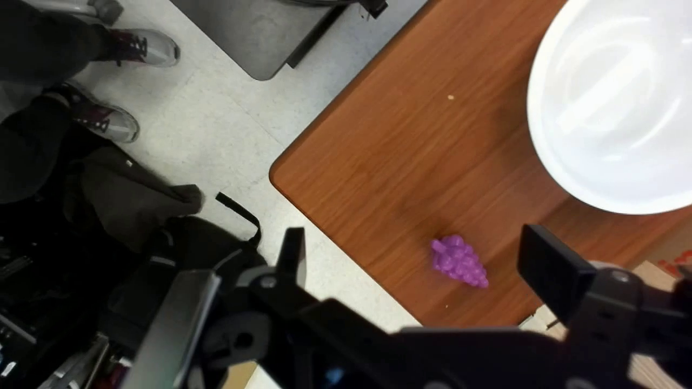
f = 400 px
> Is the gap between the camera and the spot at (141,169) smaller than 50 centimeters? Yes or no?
No.
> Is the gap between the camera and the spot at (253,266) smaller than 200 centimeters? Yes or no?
Yes.
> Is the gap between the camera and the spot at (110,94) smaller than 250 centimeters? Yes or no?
Yes.
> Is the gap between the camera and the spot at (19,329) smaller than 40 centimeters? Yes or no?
No.
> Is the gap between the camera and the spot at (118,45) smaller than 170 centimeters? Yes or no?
Yes.
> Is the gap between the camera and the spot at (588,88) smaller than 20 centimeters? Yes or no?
No.
